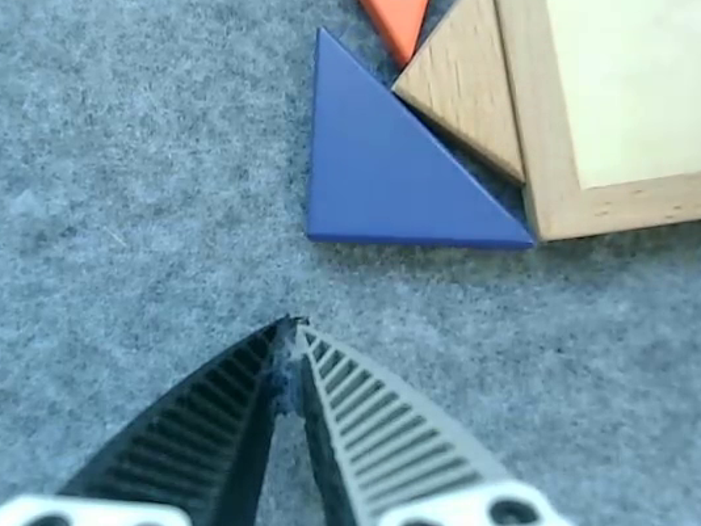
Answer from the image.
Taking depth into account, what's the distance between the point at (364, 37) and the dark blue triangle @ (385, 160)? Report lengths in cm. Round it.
3 cm
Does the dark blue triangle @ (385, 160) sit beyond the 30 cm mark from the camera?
No
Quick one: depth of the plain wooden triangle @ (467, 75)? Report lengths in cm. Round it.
12 cm
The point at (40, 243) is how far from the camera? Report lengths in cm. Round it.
13 cm
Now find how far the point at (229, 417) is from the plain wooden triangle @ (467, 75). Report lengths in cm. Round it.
8 cm
